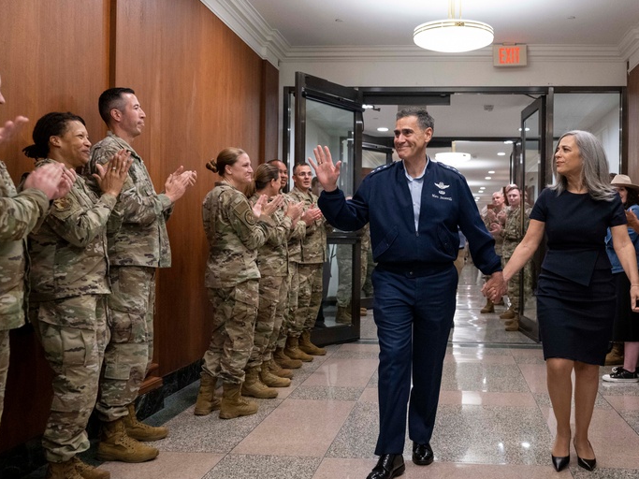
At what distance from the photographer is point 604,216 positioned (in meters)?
2.90

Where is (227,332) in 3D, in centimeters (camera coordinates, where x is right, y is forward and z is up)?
(-52, 383, -53)

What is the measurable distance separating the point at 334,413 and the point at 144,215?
1673 mm

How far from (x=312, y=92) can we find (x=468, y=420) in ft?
11.2

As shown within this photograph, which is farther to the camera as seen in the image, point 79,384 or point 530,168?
point 530,168

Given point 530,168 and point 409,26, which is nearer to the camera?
point 409,26

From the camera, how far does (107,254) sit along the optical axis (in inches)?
111

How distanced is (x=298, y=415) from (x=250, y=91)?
3.44m

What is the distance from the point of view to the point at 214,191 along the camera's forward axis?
12.9 ft

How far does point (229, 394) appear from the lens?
384 centimetres

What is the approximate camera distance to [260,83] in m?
6.64

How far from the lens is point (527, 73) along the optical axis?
6.84m

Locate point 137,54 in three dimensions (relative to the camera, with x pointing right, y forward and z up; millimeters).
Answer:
(-1053, 3855, 1074)

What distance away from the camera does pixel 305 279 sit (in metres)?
5.42

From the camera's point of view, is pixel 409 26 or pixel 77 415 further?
pixel 409 26

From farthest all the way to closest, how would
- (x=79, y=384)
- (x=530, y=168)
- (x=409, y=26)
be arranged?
1. (x=530, y=168)
2. (x=409, y=26)
3. (x=79, y=384)

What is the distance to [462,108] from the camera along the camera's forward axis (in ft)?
30.9

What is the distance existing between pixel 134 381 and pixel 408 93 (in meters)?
4.94

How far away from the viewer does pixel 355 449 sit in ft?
10.7

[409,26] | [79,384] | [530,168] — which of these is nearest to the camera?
[79,384]

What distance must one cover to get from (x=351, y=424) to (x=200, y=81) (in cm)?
272

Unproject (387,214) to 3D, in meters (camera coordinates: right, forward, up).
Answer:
(0.30, 2.91, 0.11)

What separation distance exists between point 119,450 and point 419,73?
17.1 feet
